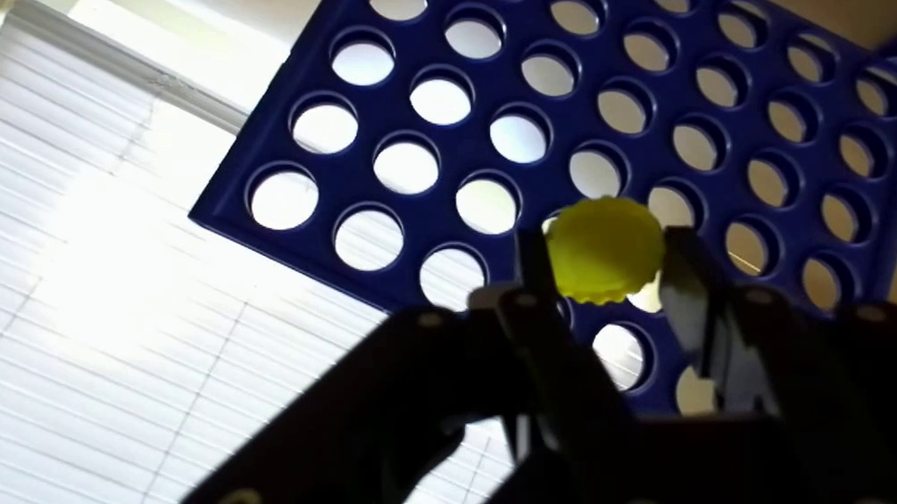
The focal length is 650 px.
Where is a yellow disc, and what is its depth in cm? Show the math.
Pixel: (603, 237)
Endpoints: (600, 198), (612, 300)
Size in the image = √((612 - 600)² + (300 - 198)²) = 103 px
Real size ≈ 2.6 cm
Depth = focal length × real size / size in the image = 650 × 2.6 / 103 = 16.4 cm
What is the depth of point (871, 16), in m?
0.35
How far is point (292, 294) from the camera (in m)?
0.77
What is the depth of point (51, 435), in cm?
66.5
